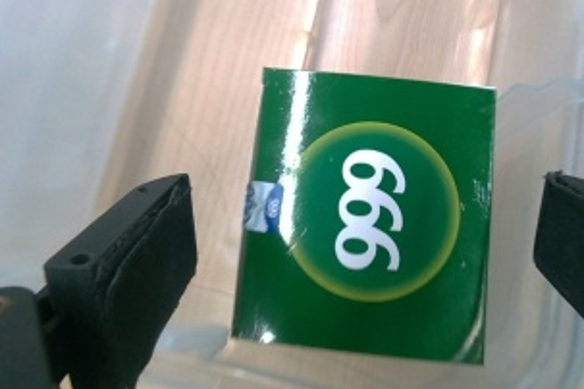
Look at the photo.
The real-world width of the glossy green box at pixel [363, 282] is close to 7 cm.
